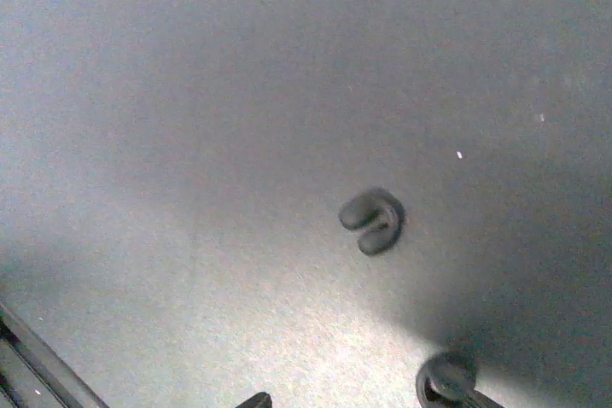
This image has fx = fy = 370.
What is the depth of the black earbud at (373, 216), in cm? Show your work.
Physical size ≈ 2.6 cm
Edge pixels: (358, 195), (393, 244)
Size in pixels = sqrt((393 - 358)^2 + (244 - 195)^2) = 60 px
Distance = focal length * physical size / size in pixels = 370 * 2.6 / 60 = 16.0 cm
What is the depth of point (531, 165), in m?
0.144
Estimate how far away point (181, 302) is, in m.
0.207
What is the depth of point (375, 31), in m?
0.180
